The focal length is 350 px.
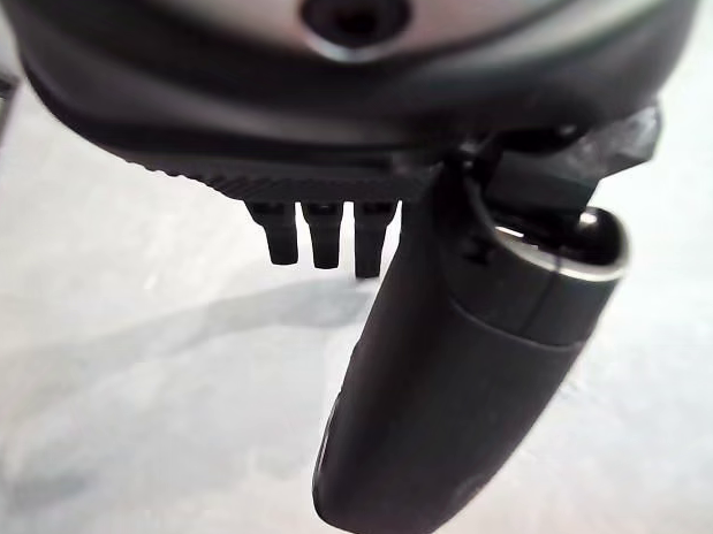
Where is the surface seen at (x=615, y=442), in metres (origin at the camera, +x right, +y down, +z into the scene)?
(0.106, 0.072, 0.139)

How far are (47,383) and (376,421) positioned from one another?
1.403 ft

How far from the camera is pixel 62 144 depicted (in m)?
0.491

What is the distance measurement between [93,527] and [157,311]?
0.176m

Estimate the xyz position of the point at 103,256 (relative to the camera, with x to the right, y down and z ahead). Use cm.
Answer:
(-26.4, -1.1, 36.4)

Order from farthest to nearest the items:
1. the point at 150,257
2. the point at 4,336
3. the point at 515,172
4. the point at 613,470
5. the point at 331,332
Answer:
1. the point at 4,336
2. the point at 150,257
3. the point at 331,332
4. the point at 613,470
5. the point at 515,172

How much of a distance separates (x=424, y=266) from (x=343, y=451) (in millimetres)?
57

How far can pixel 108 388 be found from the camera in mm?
301

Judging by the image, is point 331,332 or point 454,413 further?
point 331,332

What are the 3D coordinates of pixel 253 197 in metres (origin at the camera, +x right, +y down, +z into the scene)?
(-0.023, -0.015, 0.077)

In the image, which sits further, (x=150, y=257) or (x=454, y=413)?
(x=150, y=257)

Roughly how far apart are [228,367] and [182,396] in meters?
0.049

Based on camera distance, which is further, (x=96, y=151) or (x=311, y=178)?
(x=96, y=151)

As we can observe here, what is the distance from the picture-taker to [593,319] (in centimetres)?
5.8

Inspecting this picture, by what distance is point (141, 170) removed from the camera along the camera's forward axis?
14.64 inches

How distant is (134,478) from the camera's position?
0.258 metres

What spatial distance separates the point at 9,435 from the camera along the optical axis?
358 millimetres

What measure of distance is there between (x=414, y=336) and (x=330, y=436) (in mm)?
53

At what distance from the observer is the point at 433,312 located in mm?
62

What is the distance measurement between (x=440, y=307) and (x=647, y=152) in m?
0.037

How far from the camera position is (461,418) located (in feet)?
0.216

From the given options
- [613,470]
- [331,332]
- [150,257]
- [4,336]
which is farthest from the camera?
[4,336]

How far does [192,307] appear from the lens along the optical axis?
0.919ft
